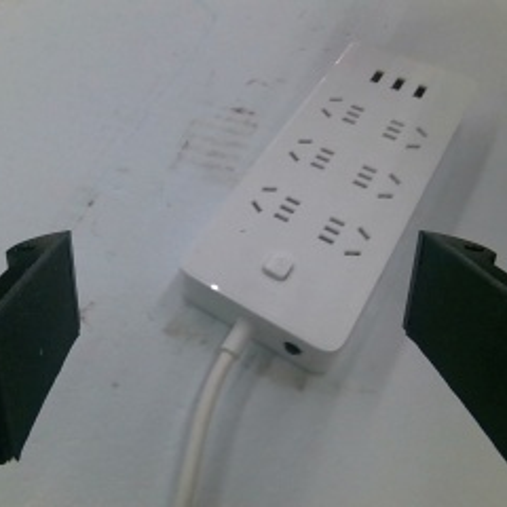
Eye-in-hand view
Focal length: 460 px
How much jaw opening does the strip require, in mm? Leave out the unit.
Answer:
85
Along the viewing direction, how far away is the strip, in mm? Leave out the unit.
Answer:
242
